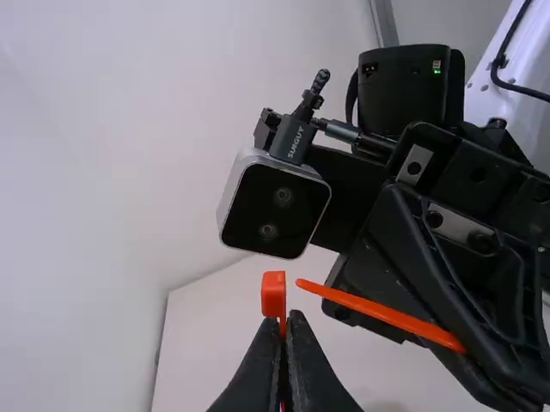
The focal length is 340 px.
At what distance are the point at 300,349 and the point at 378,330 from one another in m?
0.110

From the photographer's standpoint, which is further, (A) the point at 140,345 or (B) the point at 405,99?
(A) the point at 140,345

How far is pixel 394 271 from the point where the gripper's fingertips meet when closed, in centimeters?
5.0

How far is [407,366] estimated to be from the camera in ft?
1.675

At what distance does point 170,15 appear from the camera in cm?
72.7

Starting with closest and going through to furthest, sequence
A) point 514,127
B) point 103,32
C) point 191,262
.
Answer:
point 514,127 < point 103,32 < point 191,262

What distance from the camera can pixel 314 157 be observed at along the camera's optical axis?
161mm

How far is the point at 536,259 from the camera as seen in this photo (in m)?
0.125

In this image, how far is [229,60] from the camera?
78.7cm

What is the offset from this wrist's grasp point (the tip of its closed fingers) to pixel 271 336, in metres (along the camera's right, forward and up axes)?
(-0.003, -0.018, 0.005)

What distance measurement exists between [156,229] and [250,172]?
2.735 ft

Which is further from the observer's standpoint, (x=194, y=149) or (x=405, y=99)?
(x=194, y=149)

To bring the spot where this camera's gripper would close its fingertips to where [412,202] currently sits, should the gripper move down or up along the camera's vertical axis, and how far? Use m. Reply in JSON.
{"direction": "up", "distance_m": 0.037}

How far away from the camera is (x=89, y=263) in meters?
0.676

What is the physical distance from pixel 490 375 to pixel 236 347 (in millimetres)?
661

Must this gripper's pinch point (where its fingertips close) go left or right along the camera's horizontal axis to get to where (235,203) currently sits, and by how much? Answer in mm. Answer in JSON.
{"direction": "left", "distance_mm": 20}

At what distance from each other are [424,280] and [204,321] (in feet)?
2.492

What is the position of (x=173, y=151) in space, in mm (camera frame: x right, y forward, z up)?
(-272, 835, 144)

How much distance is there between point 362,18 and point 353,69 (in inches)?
4.60

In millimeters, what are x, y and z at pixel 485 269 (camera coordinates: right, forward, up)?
(80, 131, -24)

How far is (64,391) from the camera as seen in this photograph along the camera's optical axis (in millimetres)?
477

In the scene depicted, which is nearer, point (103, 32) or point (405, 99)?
point (405, 99)

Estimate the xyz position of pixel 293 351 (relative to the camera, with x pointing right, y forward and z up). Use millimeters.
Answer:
(2, 70, -30)

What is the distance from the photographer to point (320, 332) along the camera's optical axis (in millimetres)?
632

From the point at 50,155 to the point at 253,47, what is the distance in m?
0.510

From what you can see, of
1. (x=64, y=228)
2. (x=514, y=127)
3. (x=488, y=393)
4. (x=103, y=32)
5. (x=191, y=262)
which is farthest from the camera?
(x=191, y=262)

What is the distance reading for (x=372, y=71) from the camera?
8.44 inches
